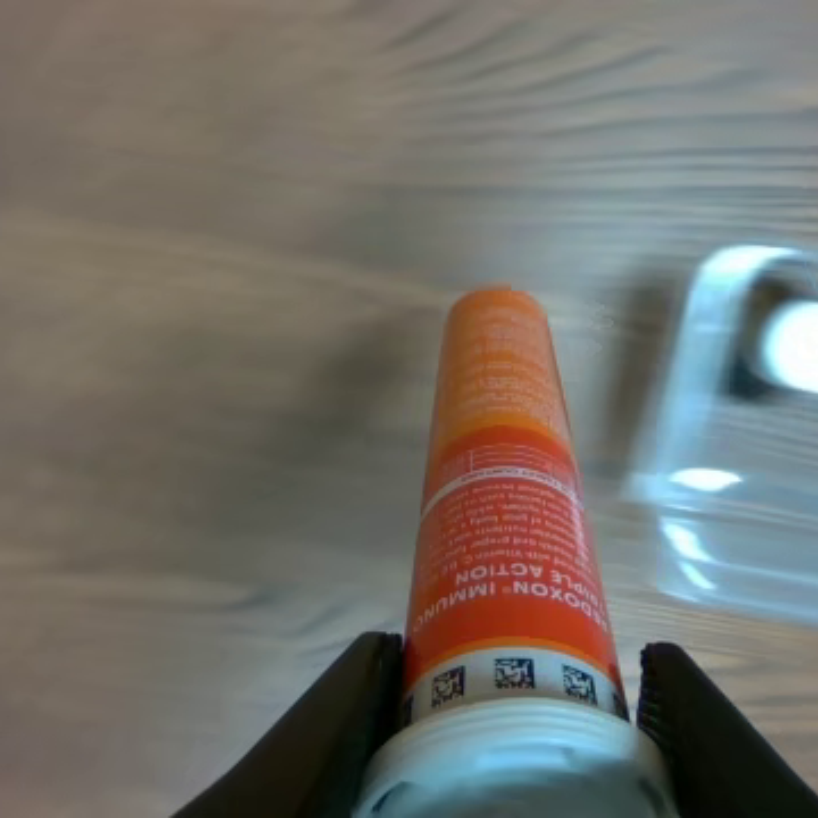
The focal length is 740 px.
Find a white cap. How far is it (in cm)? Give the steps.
Position in the image: (514, 757)
Edge pixels: (376, 757), (660, 757)
Apparent size = 660 − 376 = 284 px
True size ≈ 2.8 cm
Depth = focal length × true size / apparent size = 740 × 2.8 / 284 = 7.3 cm
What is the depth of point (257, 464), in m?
0.35
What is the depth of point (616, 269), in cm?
34.2
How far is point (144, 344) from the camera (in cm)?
33.8
